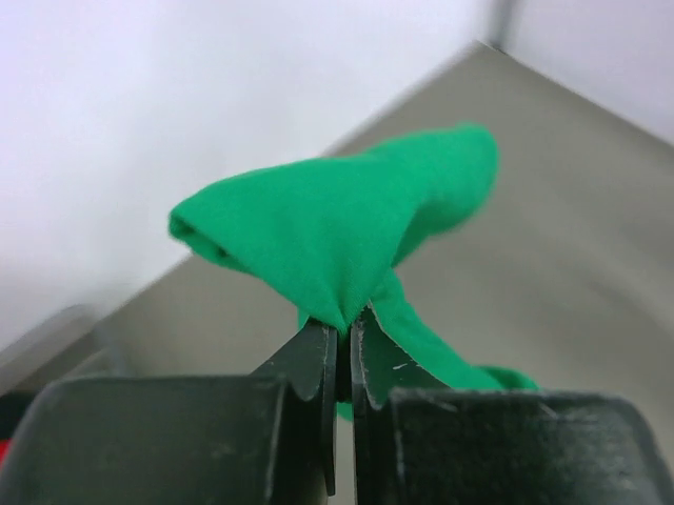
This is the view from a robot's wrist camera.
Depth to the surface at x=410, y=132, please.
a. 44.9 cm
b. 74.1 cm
b. 74.1 cm
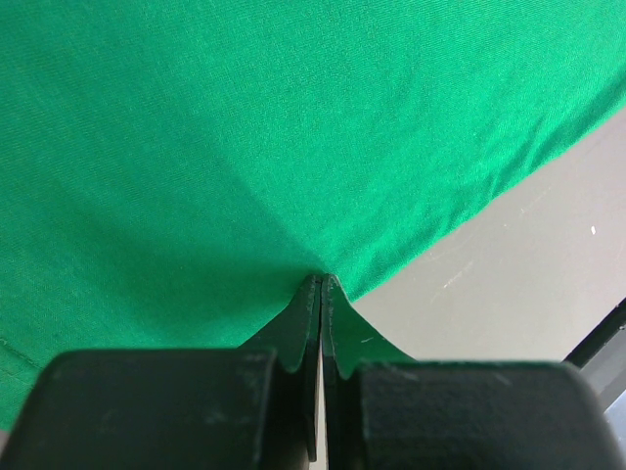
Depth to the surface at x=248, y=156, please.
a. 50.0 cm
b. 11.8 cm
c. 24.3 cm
b. 11.8 cm
